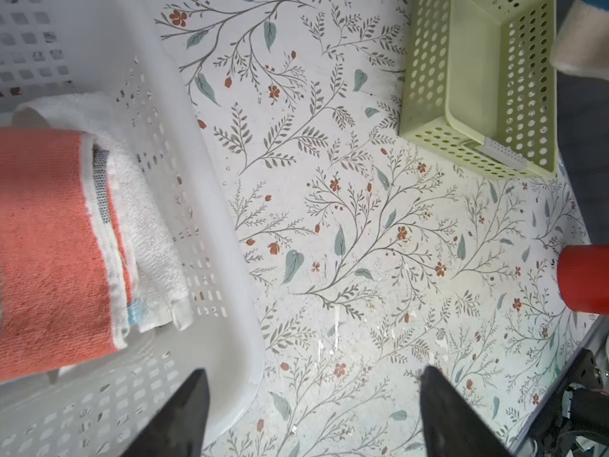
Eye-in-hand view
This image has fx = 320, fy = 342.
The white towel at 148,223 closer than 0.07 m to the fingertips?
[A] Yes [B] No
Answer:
B
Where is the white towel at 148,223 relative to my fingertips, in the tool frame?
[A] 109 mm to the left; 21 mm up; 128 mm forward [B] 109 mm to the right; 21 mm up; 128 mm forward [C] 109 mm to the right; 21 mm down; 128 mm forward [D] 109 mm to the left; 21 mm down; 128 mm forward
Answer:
D
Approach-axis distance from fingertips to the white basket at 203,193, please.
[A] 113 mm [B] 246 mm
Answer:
A
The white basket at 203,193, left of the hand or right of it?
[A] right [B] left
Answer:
B
